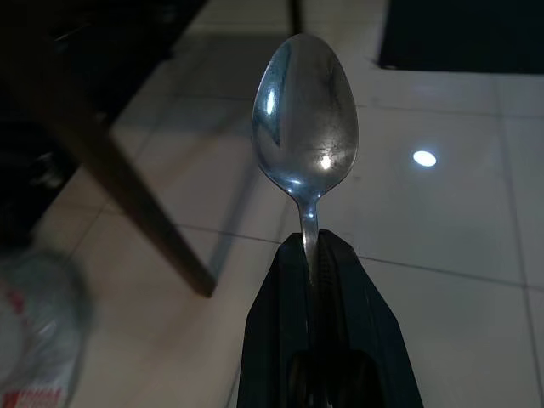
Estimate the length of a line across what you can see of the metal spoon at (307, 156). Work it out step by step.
Real size ≈ 3.6 cm
Edges: (257, 159), (356, 155)
Size in pixels = √((356 - 257)² + (159 - 155)²) = 99 px
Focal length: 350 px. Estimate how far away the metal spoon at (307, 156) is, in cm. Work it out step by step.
Distance = focal length · real size / size in pixels = 350 · 3.6 / 99 = 12.7 cm
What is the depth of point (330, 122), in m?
0.122
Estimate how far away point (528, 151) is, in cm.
93.7
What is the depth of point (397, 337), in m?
0.071
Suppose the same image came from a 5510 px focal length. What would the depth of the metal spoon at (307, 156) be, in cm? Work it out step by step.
Distance = focal length · real size / size in pixels = 5510 · 3.6 / 99 = 200.4 cm
